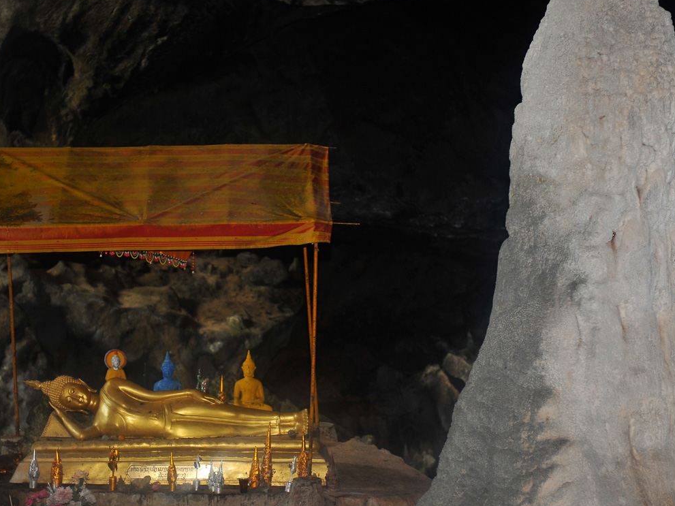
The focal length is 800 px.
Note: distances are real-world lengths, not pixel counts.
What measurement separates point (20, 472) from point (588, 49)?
599 cm

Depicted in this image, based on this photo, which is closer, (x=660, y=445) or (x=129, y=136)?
(x=660, y=445)

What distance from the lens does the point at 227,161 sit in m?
7.72

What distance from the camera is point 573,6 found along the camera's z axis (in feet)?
11.4

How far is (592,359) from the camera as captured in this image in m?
3.28

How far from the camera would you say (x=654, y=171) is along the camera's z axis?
3448 mm

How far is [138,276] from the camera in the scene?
38.2 feet

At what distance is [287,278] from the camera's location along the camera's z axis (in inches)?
469

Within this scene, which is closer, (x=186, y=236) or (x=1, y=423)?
(x=186, y=236)

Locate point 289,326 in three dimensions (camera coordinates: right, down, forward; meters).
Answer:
(-0.72, 1.10, 11.89)

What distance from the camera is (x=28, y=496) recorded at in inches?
258

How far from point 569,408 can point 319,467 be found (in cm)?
412

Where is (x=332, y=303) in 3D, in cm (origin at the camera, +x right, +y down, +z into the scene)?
(-8, 80, 1261)

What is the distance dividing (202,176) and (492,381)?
4.76 m

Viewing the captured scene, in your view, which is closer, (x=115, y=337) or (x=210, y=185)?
(x=210, y=185)

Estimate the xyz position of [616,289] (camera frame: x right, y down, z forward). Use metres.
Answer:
(1.14, 0.15, 3.34)

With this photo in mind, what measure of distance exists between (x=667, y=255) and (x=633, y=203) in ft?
0.97

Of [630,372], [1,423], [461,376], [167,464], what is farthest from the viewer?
[461,376]

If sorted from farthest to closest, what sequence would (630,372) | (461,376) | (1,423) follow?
(461,376), (1,423), (630,372)

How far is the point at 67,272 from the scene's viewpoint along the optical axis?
434 inches

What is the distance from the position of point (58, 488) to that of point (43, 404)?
14.4 feet

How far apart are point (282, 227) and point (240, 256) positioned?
4854mm

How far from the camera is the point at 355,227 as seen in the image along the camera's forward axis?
11840 millimetres
